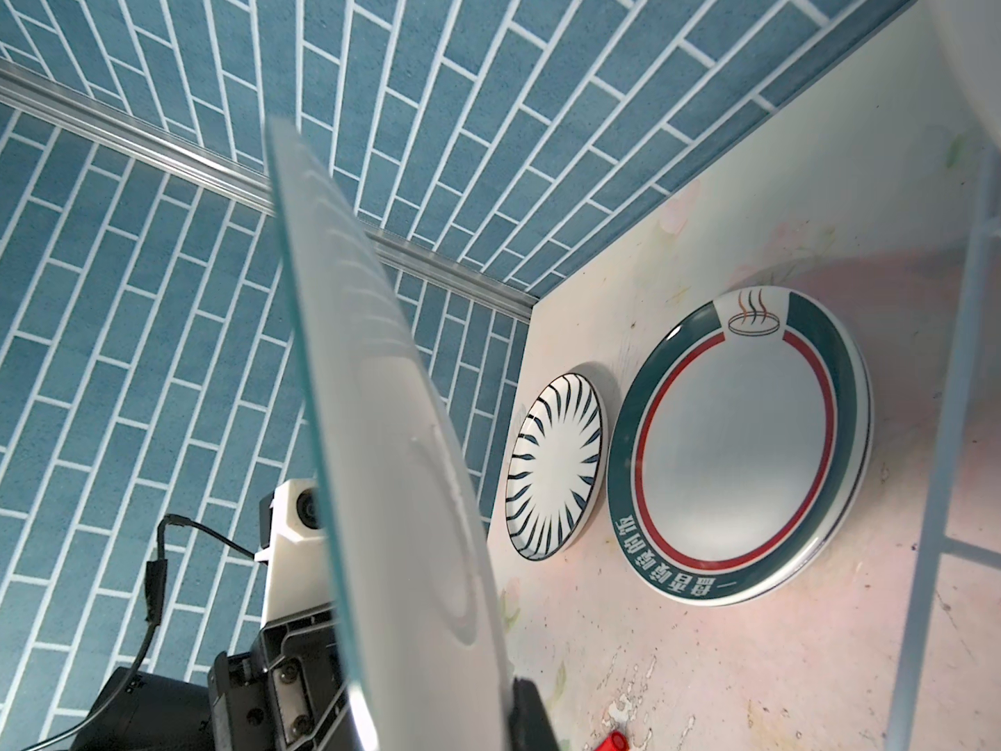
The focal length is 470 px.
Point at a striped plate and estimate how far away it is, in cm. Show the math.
Position in the image: (557, 463)
Edges: (542, 560), (571, 373)
Size in the image = √((571 - 542)² + (560 - 373)²) = 189 px
Real size ≈ 20.4 cm
Distance = focal length · real size / size in the image = 470 · 20.4 / 189 = 50.7 cm
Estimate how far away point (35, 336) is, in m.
0.57
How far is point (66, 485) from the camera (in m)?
0.56
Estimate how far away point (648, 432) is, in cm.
38.2
